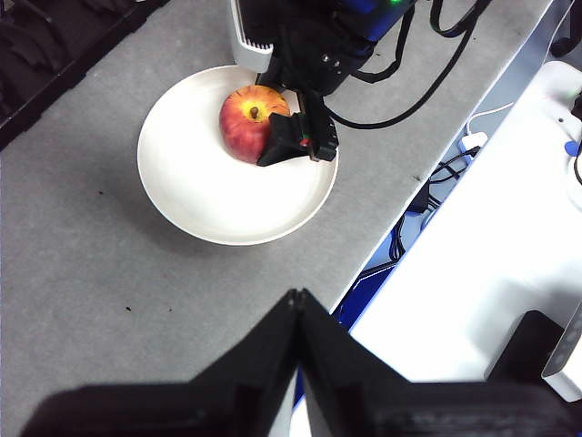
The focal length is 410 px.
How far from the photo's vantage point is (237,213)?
416 mm

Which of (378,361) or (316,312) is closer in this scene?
(378,361)

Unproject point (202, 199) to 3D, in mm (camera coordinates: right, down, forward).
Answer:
(-97, -20, 418)

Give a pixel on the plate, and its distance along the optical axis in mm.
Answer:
[208, 199], 419 mm

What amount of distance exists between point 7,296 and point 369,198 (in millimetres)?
363

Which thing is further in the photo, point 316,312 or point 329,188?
point 329,188

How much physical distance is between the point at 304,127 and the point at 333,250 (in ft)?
0.419

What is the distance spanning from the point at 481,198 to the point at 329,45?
0.242 metres

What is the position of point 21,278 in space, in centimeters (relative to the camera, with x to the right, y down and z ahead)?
(-26.1, 5.6, 39.2)

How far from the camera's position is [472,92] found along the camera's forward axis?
48.6 centimetres

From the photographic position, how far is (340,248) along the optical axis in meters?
0.419

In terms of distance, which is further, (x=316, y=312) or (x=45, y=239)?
(x=45, y=239)

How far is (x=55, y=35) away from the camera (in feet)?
1.378

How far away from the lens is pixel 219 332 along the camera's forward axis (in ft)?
1.273

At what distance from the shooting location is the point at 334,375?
0.262 feet

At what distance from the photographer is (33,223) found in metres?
0.409

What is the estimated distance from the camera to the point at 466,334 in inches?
15.71

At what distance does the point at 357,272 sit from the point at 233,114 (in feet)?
0.653
